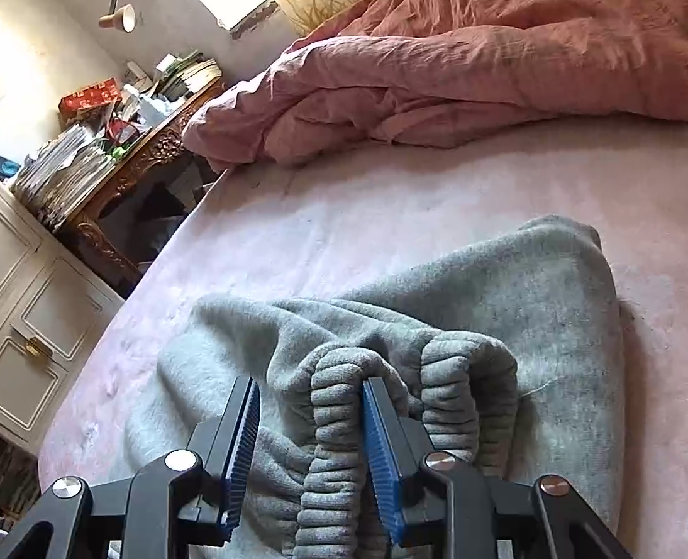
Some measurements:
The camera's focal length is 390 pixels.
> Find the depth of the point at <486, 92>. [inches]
12.6 inches
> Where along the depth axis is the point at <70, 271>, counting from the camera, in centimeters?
102.6 centimeters
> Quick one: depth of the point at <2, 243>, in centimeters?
84.4 centimeters
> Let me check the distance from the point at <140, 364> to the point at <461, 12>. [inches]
24.6 inches
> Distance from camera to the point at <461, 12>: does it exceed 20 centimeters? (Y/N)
Y
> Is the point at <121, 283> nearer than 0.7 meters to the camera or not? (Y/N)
N
